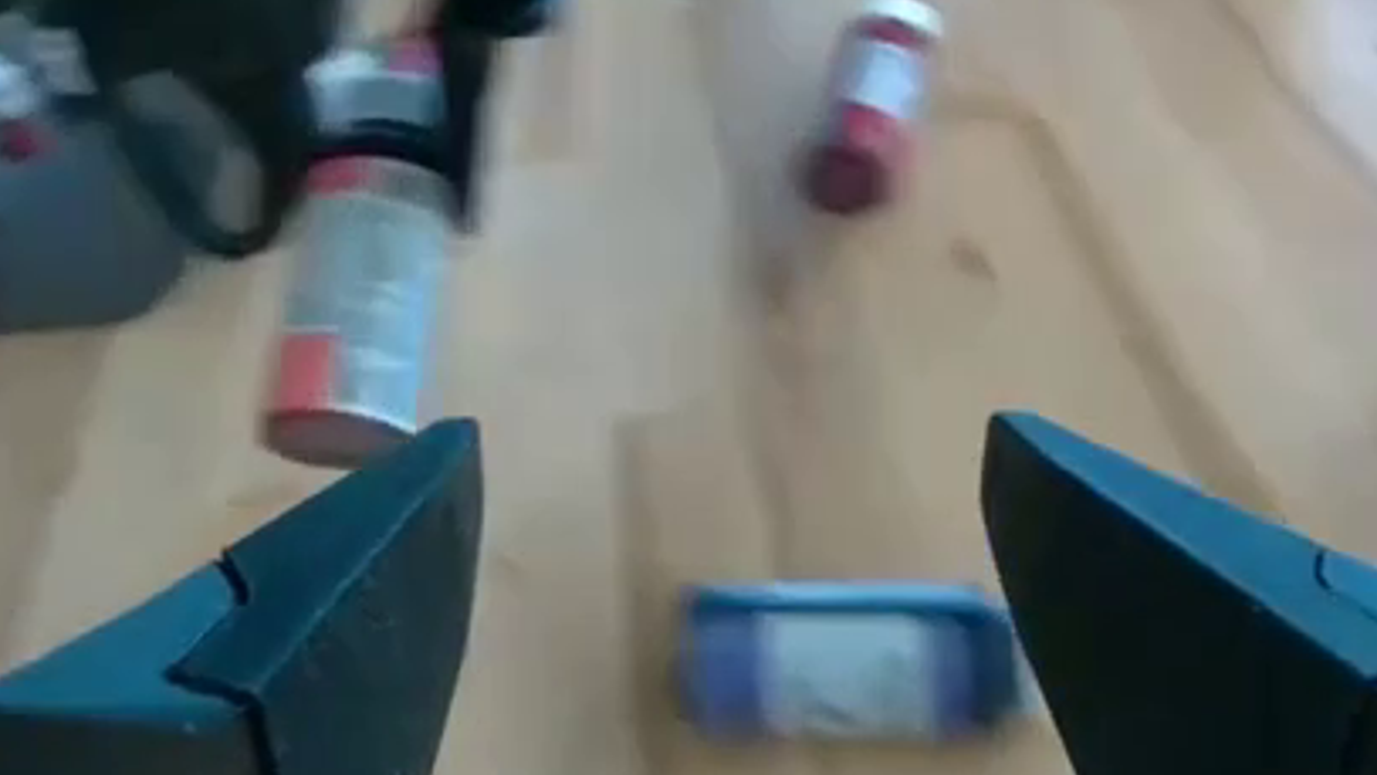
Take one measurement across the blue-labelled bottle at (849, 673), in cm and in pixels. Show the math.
Physical size ≈ 3.5 cm
Edge pixels: (849, 587), (849, 739)
Size in the image = 739 - 587 = 152 px
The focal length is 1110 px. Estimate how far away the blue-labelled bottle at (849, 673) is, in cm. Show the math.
Distance = focal length * physical size / size in the image = 1110 * 3.5 / 152 = 25.6 cm
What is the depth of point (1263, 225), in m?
0.369
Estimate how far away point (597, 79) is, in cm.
46.7
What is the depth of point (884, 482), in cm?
32.1
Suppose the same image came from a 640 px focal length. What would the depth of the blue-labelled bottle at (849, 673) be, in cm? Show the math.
Distance = focal length * physical size / size in the image = 640 * 3.5 / 152 = 14.7 cm
